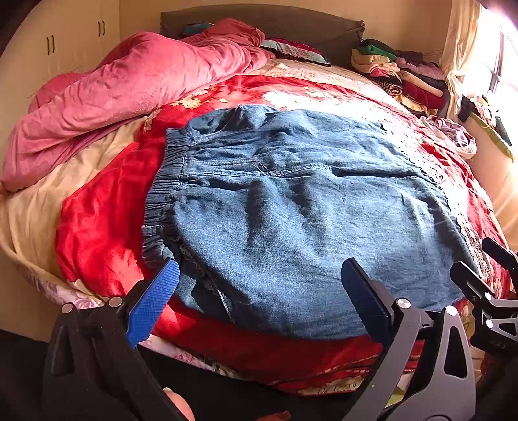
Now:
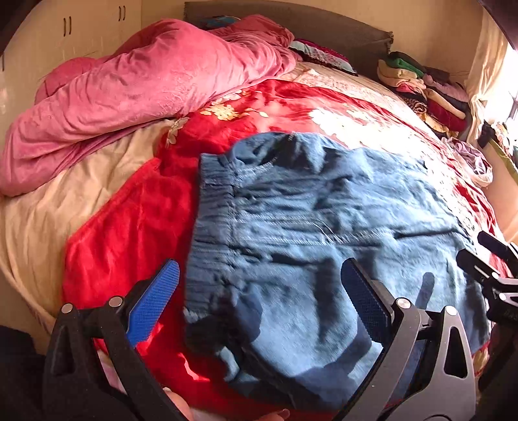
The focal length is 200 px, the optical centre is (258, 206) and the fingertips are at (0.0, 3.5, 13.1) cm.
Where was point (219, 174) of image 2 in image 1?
[179, 140]
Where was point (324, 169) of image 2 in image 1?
[261, 126]
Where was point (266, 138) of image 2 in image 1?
[219, 113]
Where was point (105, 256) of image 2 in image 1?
[92, 204]
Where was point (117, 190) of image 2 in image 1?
[104, 167]
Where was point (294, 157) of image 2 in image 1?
[238, 122]
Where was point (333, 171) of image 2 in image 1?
[267, 125]
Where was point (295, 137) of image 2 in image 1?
[240, 107]
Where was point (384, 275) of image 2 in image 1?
[317, 197]
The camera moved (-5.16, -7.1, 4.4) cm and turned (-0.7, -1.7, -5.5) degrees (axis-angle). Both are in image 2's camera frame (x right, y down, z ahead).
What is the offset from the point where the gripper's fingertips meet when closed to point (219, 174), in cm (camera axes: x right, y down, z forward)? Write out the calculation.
In image 1: (179, 140)
Lens distortion: too large to triangulate
Depth by eye: about 21.0 cm
Right of the camera: about -4.2 cm
Down from the camera: about -3.5 cm
Offset = (right, down, depth) - fingertips = (-4.2, -3.5, 21.0) - (0.0, 3.5, 13.1) = (-4.2, -7.0, 7.9) cm
Would the fingertips close on that exact spot? no
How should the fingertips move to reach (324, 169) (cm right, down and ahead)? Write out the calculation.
In image 1: (261, 126)
Lens distortion: small
With the camera's turn undone = (261, 126) rotated by (0.7, 1.7, 5.5) degrees = (275, 124)
Shift in x = 275 - 324 = -49 px
Pixels from centre = 275 - 258 = 17 px
Depth = (focal length * move right - pixels from centre * move ahead) / shift = (200 * (-5.16) - 17 * 4.4) / (-49) = (-1032 - 74.8) / (-49) = -1106.8 / (-49) = 22.6 cm
Right of the camera: about 7.9 cm
Down from the camera: about -4.3 cm
Offset = (right, down, depth) - fingertips = (7.9, -4.3, 22.6) - (0.0, 3.5, 13.1) = (7.9, -7.8, 9.5) cm
Would the fingertips close on that exact spot? no
